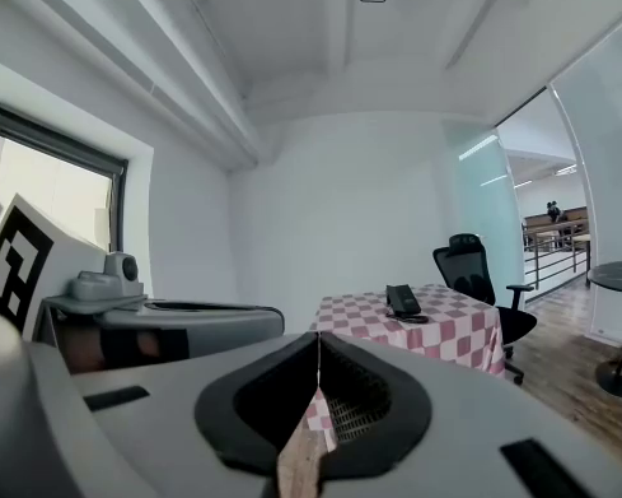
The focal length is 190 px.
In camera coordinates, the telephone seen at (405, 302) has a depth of 0.79 m.
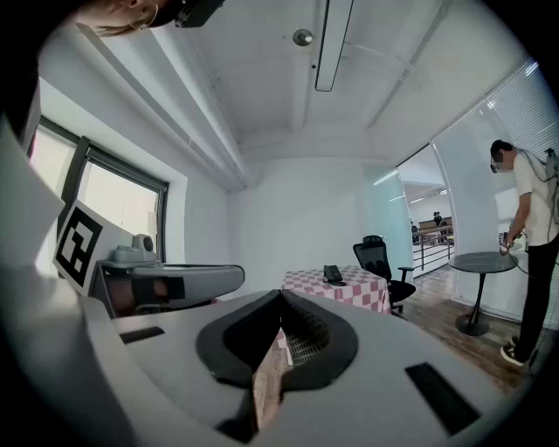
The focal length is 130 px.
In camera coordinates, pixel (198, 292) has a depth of 0.10 m.
